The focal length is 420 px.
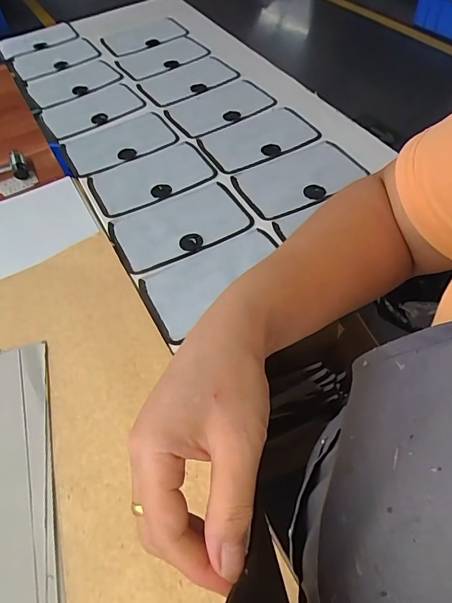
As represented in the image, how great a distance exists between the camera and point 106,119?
90.0 cm

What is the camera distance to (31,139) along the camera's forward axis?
88.5cm

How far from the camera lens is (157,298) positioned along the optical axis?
0.61m

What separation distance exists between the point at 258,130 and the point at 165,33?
546 mm

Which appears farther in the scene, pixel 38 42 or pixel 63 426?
pixel 38 42

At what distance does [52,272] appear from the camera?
0.66 metres

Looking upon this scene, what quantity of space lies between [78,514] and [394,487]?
1.299ft

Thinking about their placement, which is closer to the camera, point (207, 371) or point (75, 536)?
point (207, 371)

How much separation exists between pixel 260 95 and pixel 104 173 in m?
0.38

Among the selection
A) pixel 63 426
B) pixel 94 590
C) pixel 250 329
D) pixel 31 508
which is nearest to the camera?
pixel 250 329

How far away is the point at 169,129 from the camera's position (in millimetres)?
866

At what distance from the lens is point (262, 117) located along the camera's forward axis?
859 mm

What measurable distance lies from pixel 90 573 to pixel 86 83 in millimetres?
1022

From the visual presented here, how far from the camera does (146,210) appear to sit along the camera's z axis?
72.1 centimetres

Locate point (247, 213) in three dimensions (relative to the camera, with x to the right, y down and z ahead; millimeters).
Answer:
(36, -147, 695)

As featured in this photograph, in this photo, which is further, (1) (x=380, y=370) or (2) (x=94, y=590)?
(2) (x=94, y=590)

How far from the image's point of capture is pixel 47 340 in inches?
23.07

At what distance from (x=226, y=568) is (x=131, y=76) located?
1.10 m

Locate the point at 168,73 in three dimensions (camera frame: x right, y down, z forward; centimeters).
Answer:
(-14.0, -55.5, 101.3)

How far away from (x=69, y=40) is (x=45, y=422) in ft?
3.65

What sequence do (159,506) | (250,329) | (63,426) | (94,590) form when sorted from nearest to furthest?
(159,506) → (250,329) → (94,590) → (63,426)

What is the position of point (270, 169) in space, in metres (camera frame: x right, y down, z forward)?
(0.081, -0.239, 0.757)

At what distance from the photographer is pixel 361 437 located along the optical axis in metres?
0.20
